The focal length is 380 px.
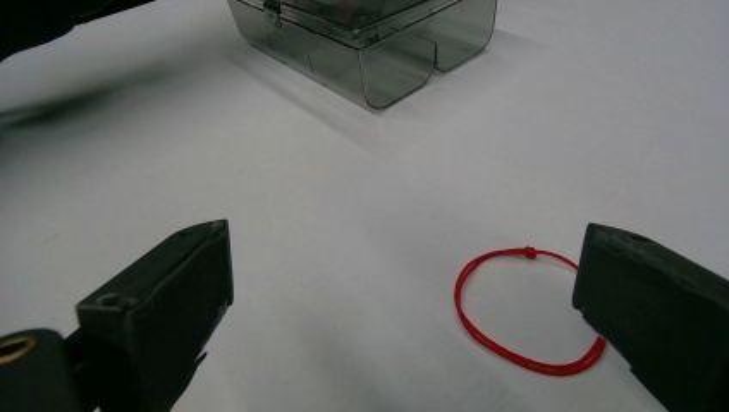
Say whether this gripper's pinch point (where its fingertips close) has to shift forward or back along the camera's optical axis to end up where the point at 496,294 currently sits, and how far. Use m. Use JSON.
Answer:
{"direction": "forward", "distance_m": 0.032}

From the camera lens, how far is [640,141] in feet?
0.622

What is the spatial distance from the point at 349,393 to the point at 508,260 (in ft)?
0.266

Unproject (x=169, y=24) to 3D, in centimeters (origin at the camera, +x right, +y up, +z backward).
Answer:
(-21.8, 20.3, -41.5)

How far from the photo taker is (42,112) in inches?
12.24

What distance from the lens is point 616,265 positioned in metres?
0.071

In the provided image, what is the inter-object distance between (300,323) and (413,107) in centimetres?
15.3

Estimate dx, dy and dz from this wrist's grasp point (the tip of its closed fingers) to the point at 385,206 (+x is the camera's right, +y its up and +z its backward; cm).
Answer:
(0.2, 0.6, -7.1)

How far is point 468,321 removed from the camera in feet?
0.452

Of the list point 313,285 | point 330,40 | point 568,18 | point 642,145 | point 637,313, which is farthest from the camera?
point 568,18

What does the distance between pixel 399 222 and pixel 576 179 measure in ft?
0.288

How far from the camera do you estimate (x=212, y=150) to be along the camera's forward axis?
23.7cm

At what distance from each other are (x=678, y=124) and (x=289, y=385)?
0.227 metres

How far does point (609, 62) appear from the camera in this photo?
24.2cm

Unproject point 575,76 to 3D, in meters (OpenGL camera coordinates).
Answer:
(0.135, 0.083, -0.237)

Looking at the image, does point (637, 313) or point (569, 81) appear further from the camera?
point (569, 81)

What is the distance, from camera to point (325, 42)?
0.787 ft

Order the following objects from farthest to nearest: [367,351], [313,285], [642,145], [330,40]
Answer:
1. [330,40]
2. [642,145]
3. [313,285]
4. [367,351]

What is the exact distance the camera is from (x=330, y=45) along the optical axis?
23.7 centimetres

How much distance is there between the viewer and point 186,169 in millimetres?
228

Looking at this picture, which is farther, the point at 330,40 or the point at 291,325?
the point at 330,40

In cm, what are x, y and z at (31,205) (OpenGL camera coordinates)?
(-20.2, 0.0, -22.5)

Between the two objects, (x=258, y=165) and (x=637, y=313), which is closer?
(x=637, y=313)

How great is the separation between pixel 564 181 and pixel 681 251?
0.173 feet

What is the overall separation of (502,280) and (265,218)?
11.5 centimetres

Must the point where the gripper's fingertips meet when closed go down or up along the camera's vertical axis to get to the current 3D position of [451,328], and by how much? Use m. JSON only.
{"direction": "down", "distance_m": 0.039}

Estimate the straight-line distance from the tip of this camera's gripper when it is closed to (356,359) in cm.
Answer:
5.5
